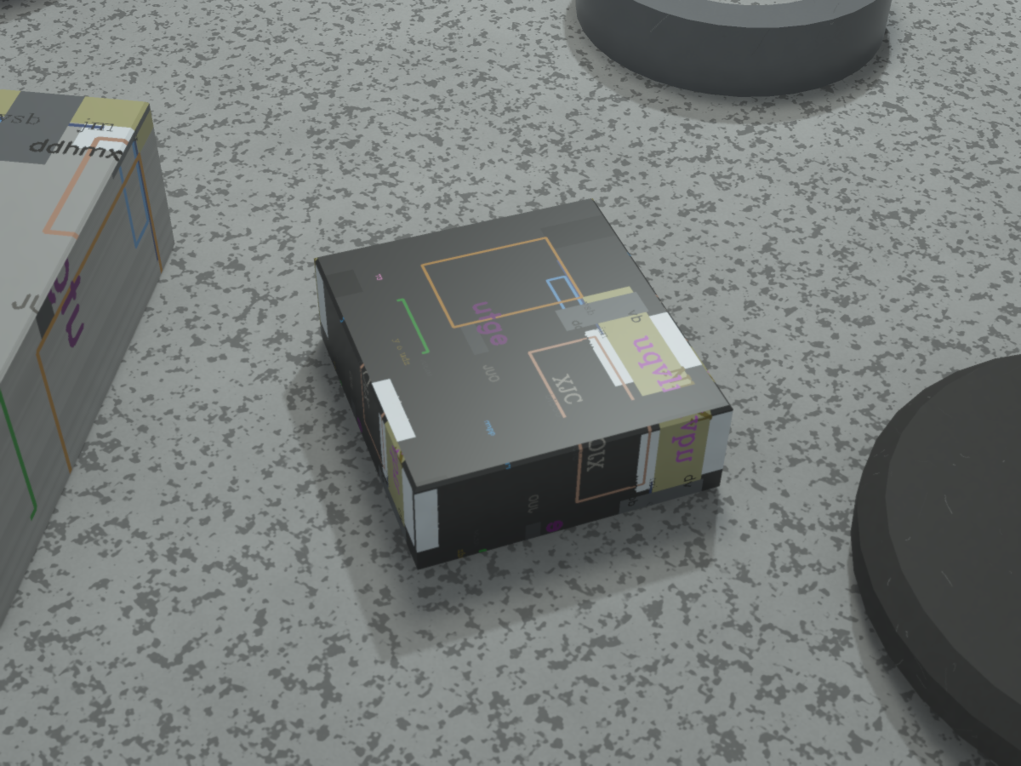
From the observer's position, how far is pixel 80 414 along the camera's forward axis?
338mm

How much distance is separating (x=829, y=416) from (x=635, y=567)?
0.068 metres

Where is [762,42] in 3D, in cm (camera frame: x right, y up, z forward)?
(7.5, 10.1, 43.8)

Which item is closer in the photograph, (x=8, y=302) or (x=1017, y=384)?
(x=8, y=302)

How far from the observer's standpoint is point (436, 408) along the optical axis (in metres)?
0.316

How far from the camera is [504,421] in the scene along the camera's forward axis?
0.314 metres

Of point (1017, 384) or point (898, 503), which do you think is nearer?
point (898, 503)

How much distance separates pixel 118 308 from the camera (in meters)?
0.356

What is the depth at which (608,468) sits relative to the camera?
0.317 m

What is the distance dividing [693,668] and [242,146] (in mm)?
213

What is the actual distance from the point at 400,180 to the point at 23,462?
0.493 feet

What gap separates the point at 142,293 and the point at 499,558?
4.76 inches

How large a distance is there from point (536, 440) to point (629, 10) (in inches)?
7.45

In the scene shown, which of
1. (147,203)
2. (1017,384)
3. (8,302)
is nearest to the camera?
(8,302)

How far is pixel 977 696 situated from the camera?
280mm

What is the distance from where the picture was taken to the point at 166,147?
1.402 ft

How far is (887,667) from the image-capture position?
0.993 ft

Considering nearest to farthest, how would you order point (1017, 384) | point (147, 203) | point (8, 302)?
point (8, 302)
point (1017, 384)
point (147, 203)

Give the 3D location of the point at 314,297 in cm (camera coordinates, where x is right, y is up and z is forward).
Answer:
(-5.1, 2.2, 38.2)

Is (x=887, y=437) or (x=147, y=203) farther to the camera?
(x=147, y=203)

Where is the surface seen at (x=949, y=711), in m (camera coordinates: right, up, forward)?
(0.085, -0.063, 0.285)

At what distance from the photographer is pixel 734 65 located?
444 mm

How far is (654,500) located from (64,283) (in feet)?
0.454
